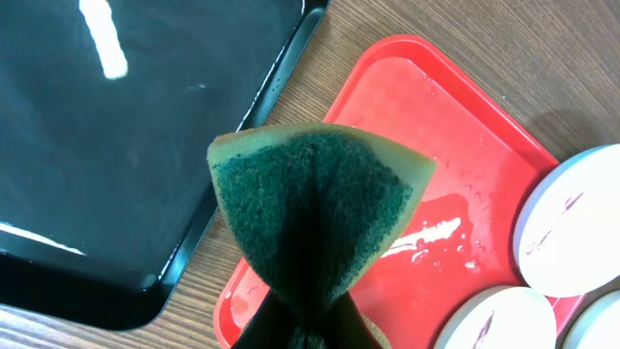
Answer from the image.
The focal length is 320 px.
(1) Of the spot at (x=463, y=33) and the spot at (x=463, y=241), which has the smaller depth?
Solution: From the camera's viewpoint, the closer of the spot at (x=463, y=33) and the spot at (x=463, y=241) is the spot at (x=463, y=33).
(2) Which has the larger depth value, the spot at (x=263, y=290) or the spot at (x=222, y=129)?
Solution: Depth comparison of the spot at (x=263, y=290) and the spot at (x=222, y=129): the farther is the spot at (x=263, y=290).
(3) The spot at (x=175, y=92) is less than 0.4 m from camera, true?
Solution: yes
